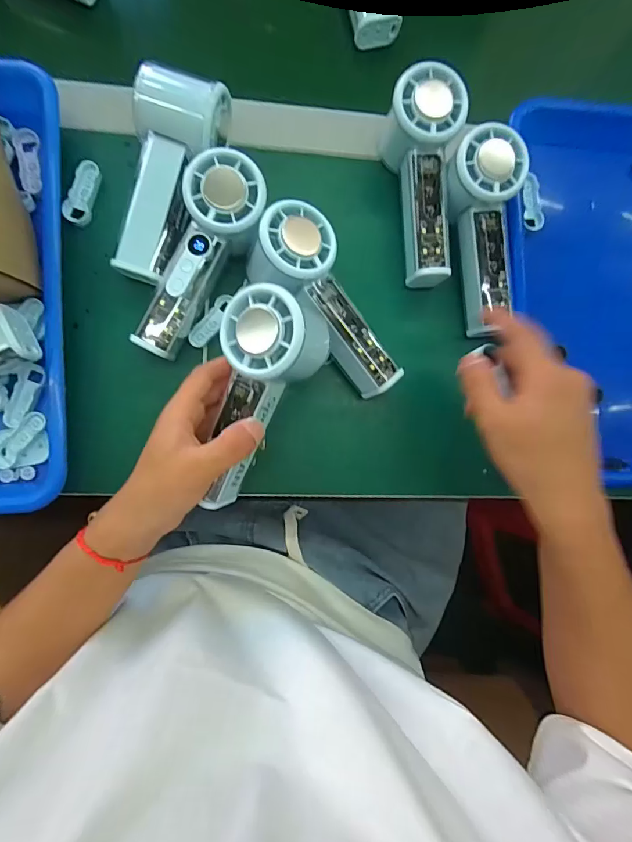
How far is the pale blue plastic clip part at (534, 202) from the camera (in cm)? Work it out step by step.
Endpoints: (531, 173), (533, 232)
Real size: about 5.3 cm
Apparent size = sqrt((533 - 531)^2 + (232 - 173)^2) = 59 px
Focal length: about 410 px
Depth = focal length * real size / apparent size = 410 * 5.3 / 59 = 36.8 cm
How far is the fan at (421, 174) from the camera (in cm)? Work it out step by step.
Endpoints: (433, 61), (407, 287)
Real size: about 18.4 cm
Apparent size = sqrt((433 - 407)^2 + (287 - 61)^2) = 227 px
Depth = focal length * real size / apparent size = 410 * 18.4 / 227 = 33.2 cm
